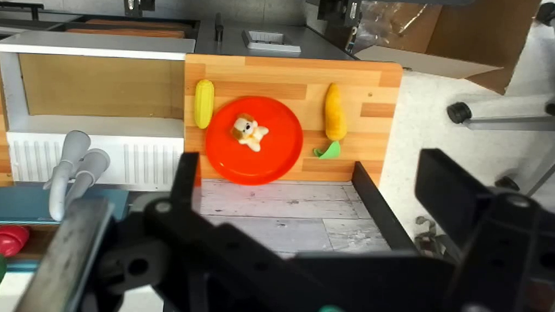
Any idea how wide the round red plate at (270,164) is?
6.9 inches
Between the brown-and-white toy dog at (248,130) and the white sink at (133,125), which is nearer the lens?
The brown-and-white toy dog
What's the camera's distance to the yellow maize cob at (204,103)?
26.4 inches
